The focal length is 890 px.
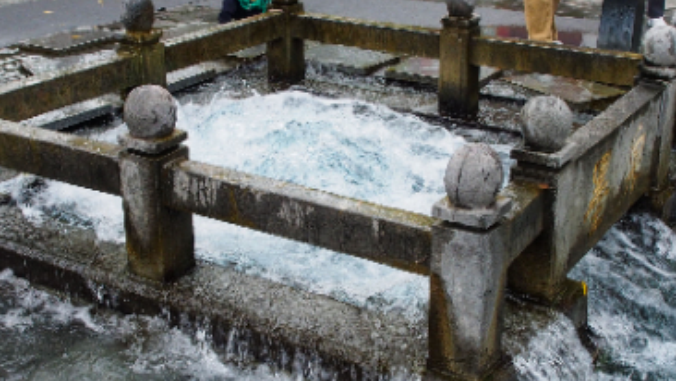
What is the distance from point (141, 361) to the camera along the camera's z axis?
410cm

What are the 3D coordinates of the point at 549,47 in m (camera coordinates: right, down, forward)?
(1.56, -1.05, 6.51)

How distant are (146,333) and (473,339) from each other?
169cm

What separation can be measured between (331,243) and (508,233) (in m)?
0.74

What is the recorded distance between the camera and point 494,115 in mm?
7434

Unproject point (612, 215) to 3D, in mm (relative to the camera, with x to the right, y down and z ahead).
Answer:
(1531, 139, 4873)

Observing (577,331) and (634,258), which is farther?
(634,258)

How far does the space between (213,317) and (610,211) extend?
7.39ft

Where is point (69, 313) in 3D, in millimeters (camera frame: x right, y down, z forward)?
(-1369, 630, 4563)

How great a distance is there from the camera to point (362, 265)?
506 centimetres

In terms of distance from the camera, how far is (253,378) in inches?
157

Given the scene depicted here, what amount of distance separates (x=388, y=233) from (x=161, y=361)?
1.31m

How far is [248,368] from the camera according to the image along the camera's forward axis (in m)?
4.04

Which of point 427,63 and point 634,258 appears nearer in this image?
point 634,258

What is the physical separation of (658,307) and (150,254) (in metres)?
2.77

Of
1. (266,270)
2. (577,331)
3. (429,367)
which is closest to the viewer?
(429,367)

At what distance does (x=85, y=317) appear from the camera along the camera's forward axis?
4.51 m

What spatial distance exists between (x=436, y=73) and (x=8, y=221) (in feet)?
14.2

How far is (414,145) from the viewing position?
6822mm

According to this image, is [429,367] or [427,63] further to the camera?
[427,63]

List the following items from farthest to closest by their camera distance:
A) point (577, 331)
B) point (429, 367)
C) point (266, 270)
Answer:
point (266, 270) > point (577, 331) > point (429, 367)

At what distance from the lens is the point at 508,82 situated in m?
8.00

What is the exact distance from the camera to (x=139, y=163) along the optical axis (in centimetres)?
412
